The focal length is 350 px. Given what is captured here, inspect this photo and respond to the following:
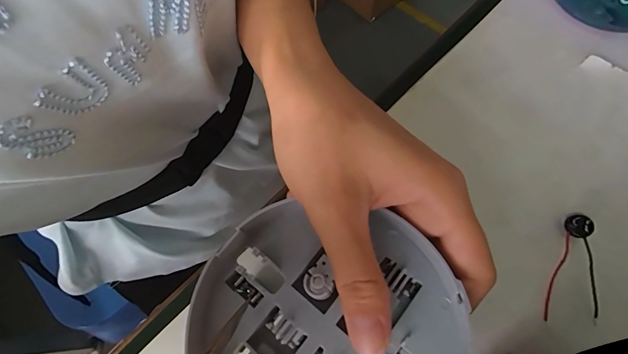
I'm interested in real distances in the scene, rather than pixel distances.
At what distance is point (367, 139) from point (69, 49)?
0.379 feet

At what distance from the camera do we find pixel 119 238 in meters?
0.292

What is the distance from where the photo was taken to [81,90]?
0.144m

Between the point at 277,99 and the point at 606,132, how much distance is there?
190 mm

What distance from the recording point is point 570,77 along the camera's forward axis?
0.719 ft

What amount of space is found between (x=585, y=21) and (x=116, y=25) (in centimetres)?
28.6

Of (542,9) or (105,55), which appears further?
(542,9)

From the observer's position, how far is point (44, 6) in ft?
0.379

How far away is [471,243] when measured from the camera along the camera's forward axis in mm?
134

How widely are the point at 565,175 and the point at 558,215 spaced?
2.5 cm

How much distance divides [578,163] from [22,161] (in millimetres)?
272

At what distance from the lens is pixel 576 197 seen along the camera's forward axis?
0.623ft

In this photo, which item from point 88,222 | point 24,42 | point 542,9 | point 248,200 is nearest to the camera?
point 24,42

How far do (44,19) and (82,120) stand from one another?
0.049 meters

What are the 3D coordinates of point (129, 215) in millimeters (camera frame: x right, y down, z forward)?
(-150, 31, 279)

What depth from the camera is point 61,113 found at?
14.3 centimetres

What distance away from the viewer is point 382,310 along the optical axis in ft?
0.420

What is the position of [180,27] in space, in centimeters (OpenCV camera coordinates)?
(-6.2, -6.9, 15.9)

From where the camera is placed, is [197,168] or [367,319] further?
[197,168]

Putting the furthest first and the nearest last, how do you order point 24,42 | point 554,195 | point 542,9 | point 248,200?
point 248,200
point 542,9
point 554,195
point 24,42

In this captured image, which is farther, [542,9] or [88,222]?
[88,222]

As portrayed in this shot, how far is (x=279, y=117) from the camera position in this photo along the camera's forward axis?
14.2cm

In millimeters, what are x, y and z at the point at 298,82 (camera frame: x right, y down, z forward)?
(-6, -38, 139)
